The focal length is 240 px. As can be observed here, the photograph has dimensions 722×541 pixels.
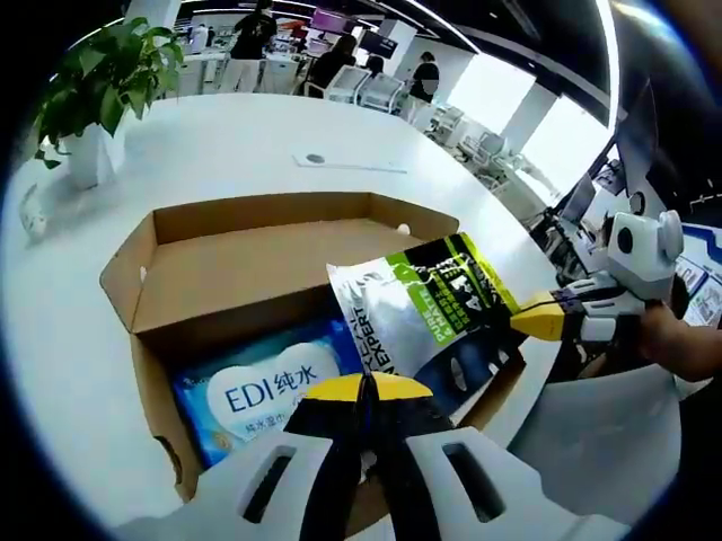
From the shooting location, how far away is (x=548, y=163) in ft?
11.164

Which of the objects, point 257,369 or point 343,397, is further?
point 257,369

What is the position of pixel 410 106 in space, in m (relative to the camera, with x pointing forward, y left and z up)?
(3.005, -0.625, 2.469)

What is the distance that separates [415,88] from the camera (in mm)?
2728

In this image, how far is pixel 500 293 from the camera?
181mm

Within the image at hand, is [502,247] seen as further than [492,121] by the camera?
No

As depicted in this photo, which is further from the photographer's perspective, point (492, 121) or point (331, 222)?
point (492, 121)

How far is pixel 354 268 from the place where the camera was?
15.7 cm

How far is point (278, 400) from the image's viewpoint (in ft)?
0.487

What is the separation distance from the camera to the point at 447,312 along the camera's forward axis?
161 millimetres

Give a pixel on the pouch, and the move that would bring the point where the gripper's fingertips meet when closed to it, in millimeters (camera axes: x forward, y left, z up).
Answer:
(423, 321), offset (28, -38, 15)

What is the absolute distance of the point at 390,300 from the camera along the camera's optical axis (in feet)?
0.495

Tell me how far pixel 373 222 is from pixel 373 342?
0.226 meters

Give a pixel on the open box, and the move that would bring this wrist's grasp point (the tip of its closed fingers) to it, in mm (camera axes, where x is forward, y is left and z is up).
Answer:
(237,242), offset (90, 130, 76)

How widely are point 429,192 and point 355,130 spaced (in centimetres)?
33.2

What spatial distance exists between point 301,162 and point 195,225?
0.890 feet

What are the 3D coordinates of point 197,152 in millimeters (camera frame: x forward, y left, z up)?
(330, 329, 222)

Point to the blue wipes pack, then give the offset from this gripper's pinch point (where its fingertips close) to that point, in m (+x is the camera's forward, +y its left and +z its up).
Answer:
(265, 383), offset (0.028, 0.075, -0.037)

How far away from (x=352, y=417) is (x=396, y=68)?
6.770 m

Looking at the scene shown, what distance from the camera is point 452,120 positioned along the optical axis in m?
3.765
